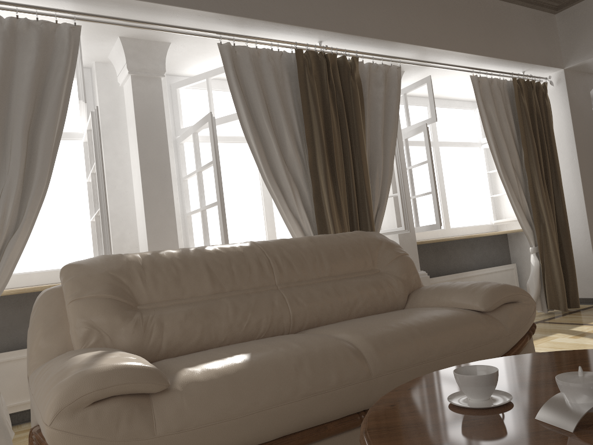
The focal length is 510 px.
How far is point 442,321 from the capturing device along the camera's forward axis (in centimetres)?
215

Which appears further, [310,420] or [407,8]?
[407,8]

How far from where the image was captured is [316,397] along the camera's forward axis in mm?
1719

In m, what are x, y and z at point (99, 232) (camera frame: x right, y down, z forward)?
(-1.24, 0.06, 3.22)

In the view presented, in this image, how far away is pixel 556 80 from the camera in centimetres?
510

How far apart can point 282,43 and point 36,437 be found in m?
2.92

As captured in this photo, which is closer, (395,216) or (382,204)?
(382,204)

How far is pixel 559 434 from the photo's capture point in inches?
38.8

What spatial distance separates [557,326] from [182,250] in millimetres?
3174

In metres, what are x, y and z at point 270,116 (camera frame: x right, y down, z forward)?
(-0.17, -0.72, 3.46)

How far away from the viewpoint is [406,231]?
4.19 m

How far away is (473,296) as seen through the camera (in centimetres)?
236

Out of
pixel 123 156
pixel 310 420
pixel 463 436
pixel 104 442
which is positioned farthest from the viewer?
pixel 123 156

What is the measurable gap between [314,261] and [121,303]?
95 centimetres

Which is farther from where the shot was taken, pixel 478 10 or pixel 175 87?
pixel 478 10

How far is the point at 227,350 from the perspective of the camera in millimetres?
1871

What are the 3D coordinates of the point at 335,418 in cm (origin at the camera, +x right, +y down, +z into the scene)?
(14, 68, 178)

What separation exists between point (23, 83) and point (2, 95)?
12 centimetres

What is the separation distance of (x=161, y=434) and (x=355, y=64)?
300 centimetres

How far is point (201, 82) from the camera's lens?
409 cm

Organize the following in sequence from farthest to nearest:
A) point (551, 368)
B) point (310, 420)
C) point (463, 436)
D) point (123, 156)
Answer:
point (123, 156)
point (310, 420)
point (551, 368)
point (463, 436)

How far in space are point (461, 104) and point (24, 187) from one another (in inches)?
181

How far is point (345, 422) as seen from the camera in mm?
1801
